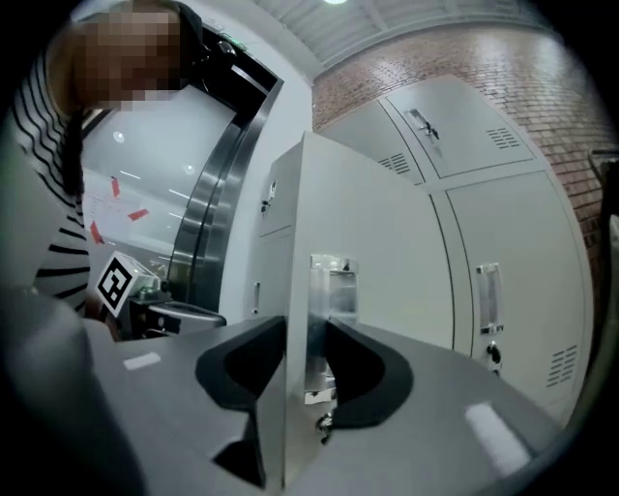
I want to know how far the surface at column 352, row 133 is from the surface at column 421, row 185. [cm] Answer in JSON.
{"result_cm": 30.5}
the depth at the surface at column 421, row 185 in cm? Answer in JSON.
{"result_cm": 23.8}
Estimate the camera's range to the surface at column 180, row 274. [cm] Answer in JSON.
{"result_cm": 49.3}
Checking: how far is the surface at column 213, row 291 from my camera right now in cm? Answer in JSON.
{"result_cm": 41.8}
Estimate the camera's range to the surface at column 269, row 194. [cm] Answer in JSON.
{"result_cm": 61.1}
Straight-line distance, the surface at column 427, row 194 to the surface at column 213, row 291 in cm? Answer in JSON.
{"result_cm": 62.7}
